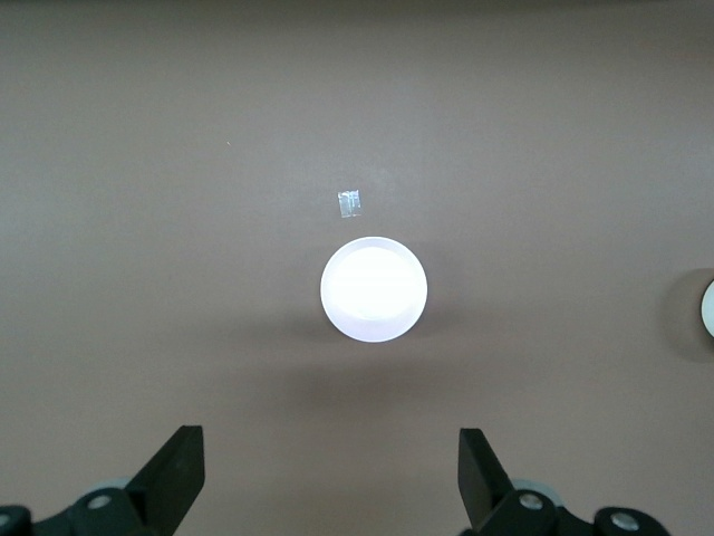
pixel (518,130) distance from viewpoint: 515 mm
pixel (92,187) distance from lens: 518 mm
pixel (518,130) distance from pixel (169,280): 460 mm
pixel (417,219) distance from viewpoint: 524 mm
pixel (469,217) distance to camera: 524 mm
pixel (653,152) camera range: 518 mm
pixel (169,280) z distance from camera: 527 mm
